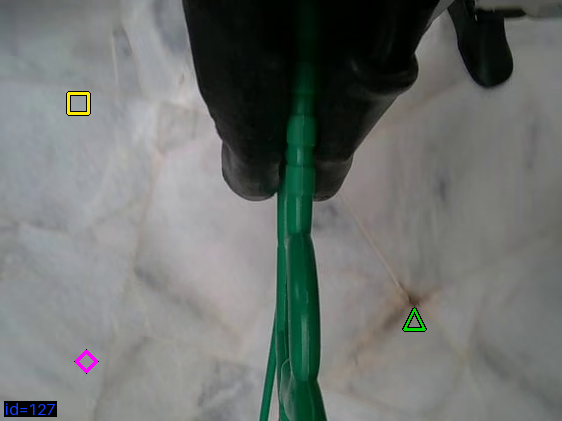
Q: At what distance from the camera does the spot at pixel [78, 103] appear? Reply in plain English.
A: The spot at pixel [78, 103] sits about 25.9 inches away.
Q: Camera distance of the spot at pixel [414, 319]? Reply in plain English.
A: Somewhere near 25.9 inches.
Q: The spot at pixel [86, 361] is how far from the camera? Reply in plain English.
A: Roughly 27.9 inches from the viewpoint.
